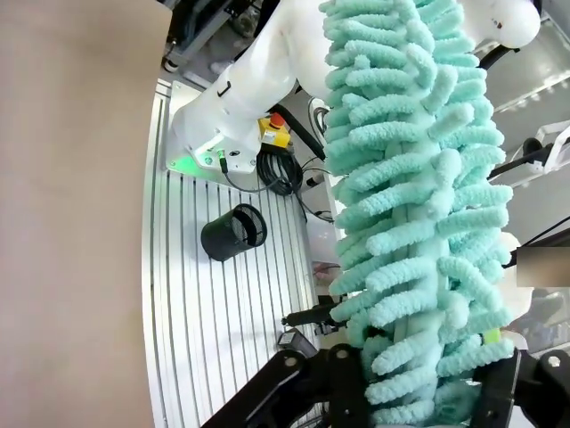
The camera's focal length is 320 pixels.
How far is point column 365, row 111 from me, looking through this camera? Looking through the camera, point column 365, row 111 is about 109 mm away.
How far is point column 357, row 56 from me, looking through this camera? Looking through the camera, point column 357, row 56 is about 112 mm away.
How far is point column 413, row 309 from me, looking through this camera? Looking through the camera, point column 413, row 309 is about 93 mm away.
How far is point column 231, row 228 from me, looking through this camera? Looking through the camera, point column 231, row 228 is about 474 mm away.
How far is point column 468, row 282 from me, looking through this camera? Looking through the camera, point column 468, row 282 is about 94 mm away.
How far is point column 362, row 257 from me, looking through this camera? Looking through the camera, point column 362, row 257 is about 112 mm away.
